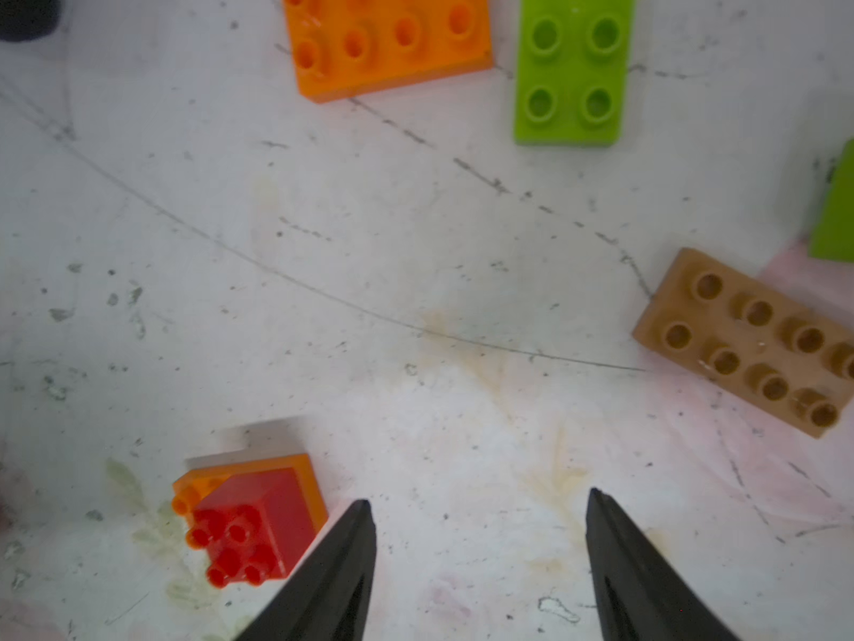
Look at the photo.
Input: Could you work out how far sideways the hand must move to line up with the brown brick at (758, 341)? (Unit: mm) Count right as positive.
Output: 87
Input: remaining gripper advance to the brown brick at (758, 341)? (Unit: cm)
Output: 3.5
